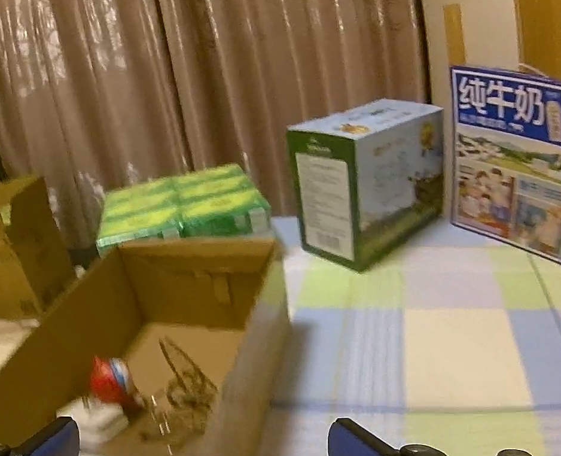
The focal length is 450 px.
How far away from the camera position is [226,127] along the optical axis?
162.0cm

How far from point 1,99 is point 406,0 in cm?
167.2

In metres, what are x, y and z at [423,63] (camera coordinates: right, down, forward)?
(0.499, -0.575, 1.418)

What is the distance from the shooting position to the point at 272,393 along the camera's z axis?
44.6 cm

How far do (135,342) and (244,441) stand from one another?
0.876 feet

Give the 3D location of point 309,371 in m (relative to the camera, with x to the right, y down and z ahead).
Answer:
(0.035, 0.158, 0.481)

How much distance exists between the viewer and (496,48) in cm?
76.8

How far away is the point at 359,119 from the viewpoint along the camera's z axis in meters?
0.666

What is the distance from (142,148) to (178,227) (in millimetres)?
1167

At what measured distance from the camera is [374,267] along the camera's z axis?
668mm

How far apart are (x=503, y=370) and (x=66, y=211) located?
1.857 m

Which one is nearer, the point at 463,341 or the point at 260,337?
the point at 260,337

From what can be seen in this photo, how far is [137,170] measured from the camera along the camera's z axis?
5.709ft

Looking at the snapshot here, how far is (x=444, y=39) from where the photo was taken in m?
1.139

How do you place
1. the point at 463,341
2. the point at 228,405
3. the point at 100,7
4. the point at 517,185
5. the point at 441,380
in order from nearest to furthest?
the point at 228,405 < the point at 441,380 < the point at 463,341 < the point at 517,185 < the point at 100,7

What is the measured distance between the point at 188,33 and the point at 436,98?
2.786 ft

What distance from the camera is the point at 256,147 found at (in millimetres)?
1653

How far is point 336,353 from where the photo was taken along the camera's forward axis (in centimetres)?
50.5

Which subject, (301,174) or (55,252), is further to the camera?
(55,252)

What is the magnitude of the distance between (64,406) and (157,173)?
1.428 meters

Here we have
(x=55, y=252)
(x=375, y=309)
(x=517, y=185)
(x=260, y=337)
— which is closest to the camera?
(x=260, y=337)

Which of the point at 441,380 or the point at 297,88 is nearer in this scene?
the point at 441,380

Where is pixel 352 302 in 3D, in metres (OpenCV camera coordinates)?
(0.098, 0.097, 0.595)
